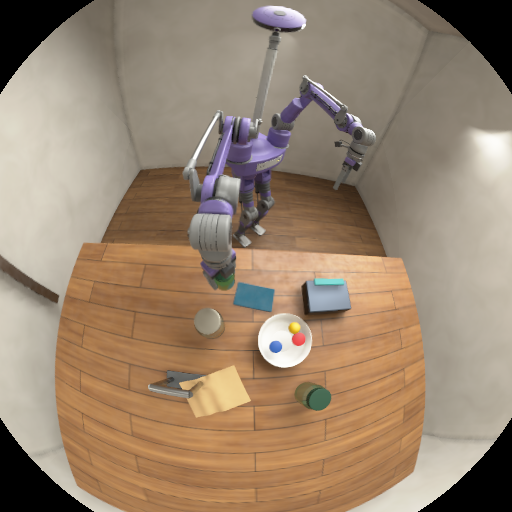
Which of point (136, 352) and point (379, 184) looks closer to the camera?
point (136, 352)

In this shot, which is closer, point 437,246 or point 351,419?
point 351,419

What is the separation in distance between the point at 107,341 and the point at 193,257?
498 mm

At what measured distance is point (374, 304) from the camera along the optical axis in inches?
26.98

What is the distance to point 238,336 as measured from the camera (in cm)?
57.3

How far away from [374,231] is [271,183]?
4.915ft

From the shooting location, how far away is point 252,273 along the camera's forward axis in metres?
0.696

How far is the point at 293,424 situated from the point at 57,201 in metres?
2.050

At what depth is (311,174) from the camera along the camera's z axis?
2.390 metres

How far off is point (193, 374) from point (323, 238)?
1.743 m

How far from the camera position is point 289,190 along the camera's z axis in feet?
7.119

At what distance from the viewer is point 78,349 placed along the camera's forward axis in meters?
0.418

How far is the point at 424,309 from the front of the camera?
3.952 ft

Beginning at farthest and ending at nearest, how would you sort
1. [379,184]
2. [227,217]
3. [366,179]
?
[366,179], [379,184], [227,217]

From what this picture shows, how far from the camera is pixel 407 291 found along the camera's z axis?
740 millimetres

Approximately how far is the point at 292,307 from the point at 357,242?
166.4cm

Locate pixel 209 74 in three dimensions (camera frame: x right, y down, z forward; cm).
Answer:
(-47.7, -186.1, 116.3)

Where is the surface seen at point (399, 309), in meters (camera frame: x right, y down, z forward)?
(0.713, 0.266, 0.683)

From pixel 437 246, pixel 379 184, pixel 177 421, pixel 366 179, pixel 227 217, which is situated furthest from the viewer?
pixel 366 179

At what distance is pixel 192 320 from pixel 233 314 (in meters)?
0.146

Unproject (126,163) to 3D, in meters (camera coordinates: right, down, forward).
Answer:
(-1.683, -1.202, 1.738)

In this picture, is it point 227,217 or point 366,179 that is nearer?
point 227,217

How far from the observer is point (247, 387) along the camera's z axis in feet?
1.600
